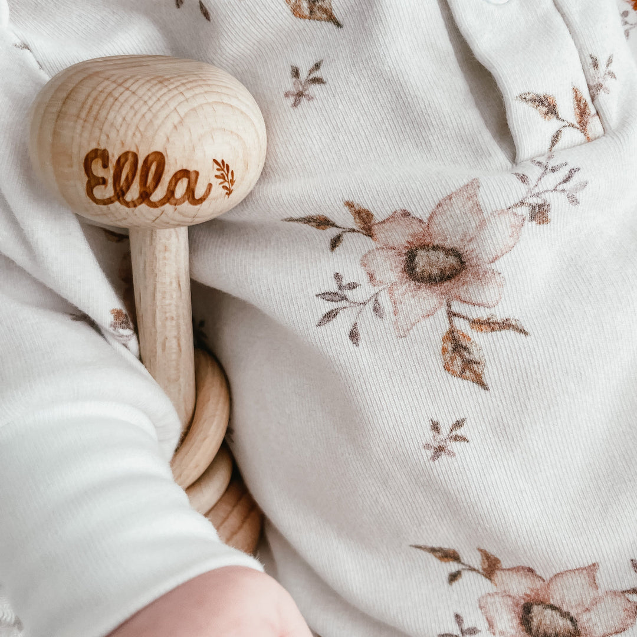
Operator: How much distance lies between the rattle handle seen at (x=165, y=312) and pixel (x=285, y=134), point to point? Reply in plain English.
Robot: Estimated: 41 mm.
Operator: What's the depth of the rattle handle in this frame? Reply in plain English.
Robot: Roughly 174 mm.
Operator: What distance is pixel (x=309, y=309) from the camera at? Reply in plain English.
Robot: Looks like 174 mm.
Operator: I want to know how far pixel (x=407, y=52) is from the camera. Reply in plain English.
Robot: It's about 170 mm away.
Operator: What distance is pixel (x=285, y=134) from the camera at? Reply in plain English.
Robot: Roughly 173 mm from the viewpoint.
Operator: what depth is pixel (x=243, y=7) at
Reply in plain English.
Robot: I'd estimate 171 mm.
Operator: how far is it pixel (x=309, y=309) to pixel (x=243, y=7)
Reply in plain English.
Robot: They're about 58 mm apart.
